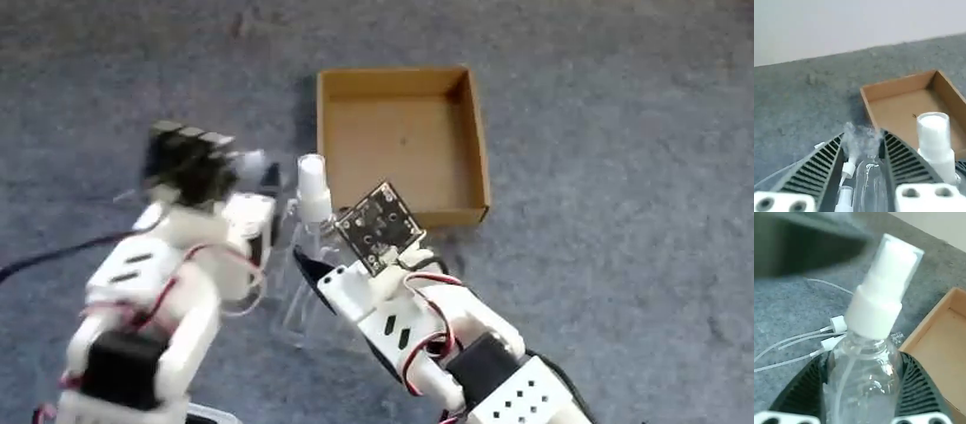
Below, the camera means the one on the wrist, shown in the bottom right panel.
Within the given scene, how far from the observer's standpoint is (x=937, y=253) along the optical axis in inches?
15.88

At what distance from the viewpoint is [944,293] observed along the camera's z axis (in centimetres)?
33.5

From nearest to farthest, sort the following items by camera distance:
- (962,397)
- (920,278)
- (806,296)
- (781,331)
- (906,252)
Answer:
(906,252) → (962,397) → (781,331) → (806,296) → (920,278)

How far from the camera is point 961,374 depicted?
0.807ft

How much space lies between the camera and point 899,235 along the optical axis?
43.7cm

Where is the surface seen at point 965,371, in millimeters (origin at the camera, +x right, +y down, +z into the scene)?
(135, 69, 248)

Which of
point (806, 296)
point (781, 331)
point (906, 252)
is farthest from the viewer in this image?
point (806, 296)

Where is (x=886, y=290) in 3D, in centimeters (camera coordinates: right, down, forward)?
(1.0, -1.1, 7.8)

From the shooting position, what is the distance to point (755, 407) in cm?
22.0

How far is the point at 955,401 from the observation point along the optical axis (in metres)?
0.227

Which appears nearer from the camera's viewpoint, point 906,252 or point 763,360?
point 906,252

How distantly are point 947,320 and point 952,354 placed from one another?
57mm

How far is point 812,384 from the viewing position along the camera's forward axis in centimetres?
9.3

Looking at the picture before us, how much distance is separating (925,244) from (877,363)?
15.44 inches

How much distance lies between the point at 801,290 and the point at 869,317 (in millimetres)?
270

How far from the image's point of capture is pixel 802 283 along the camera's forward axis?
339 millimetres

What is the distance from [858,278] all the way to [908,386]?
0.279m

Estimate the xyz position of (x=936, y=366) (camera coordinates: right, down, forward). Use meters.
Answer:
(0.099, 0.063, 0.252)

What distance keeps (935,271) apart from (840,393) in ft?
1.088

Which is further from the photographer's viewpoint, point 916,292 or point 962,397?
point 916,292

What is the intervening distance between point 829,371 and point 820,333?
17.9 cm

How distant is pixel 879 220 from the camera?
1.558ft

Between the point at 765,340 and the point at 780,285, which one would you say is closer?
the point at 765,340
